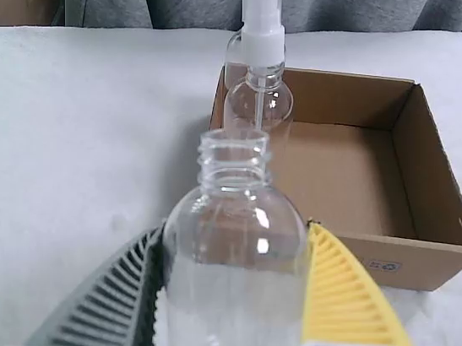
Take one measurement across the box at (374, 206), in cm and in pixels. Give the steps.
Real span: about 18.1 cm
Opposite edges: (325, 72), (405, 289)
Span in pixels = sqrt((405 - 325)^2 + (289 - 72)^2) = 231 px
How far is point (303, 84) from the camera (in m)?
0.336
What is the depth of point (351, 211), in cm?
29.6
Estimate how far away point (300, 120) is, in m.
0.361
